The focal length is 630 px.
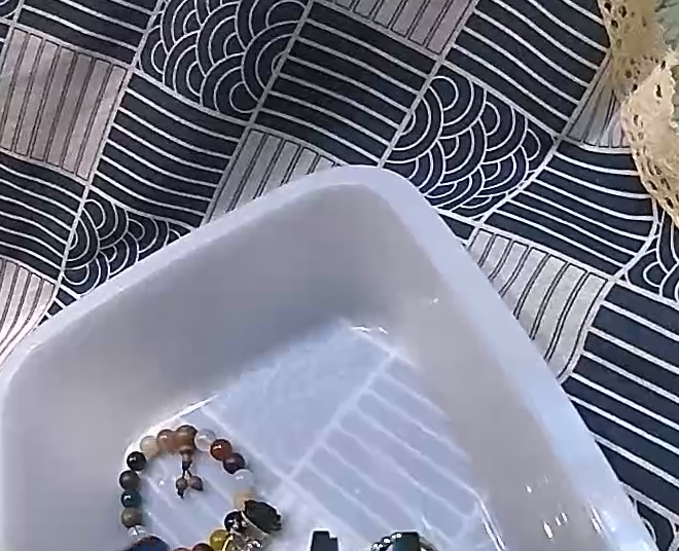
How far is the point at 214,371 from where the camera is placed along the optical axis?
11.81 inches

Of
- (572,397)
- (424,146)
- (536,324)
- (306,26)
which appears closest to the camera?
(572,397)

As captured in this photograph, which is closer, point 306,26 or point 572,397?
point 572,397

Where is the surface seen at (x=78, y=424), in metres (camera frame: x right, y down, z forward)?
(-0.125, 0.067, 0.279)

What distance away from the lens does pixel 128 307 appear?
273mm

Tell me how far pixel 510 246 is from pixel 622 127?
84 mm

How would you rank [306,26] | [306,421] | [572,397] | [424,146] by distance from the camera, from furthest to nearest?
[424,146]
[306,26]
[306,421]
[572,397]

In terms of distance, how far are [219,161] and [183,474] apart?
0.547ft

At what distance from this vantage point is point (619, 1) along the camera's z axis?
0.254 meters

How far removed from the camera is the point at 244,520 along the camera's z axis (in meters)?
0.249

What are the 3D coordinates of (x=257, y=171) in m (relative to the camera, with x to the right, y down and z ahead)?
(-0.045, -0.059, 0.350)

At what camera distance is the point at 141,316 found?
0.277 m

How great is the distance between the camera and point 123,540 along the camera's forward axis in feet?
0.861

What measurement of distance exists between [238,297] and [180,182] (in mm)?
97

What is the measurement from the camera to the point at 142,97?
32.1cm

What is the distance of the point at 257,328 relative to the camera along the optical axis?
0.295 m

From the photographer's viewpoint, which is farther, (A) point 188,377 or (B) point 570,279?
(A) point 188,377

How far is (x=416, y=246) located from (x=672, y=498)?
0.130 meters

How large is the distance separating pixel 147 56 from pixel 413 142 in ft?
0.486

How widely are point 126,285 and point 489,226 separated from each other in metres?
0.169

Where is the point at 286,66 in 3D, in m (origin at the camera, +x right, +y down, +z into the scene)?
(-0.027, -0.107, 0.311)

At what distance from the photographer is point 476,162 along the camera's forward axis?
32.8 centimetres

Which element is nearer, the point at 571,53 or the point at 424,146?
the point at 571,53
